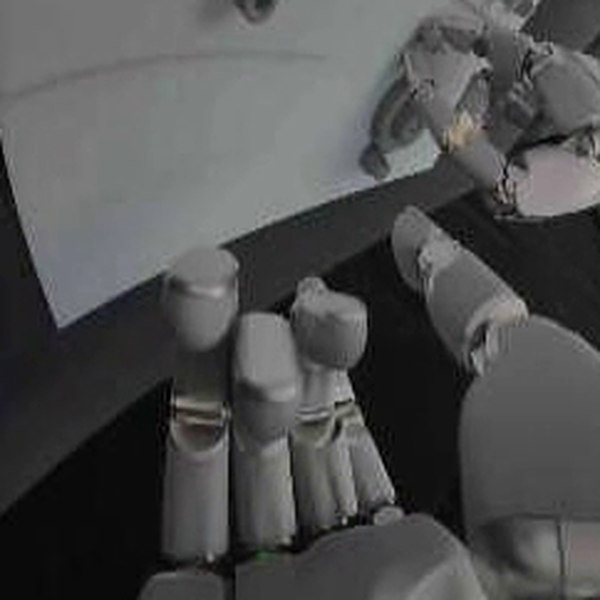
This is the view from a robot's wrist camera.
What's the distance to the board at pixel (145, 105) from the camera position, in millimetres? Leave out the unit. 113
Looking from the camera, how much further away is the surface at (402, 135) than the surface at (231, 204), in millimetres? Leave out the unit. 29
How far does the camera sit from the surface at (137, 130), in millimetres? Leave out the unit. 119
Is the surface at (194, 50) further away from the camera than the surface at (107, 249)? No
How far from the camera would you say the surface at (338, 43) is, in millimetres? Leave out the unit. 147
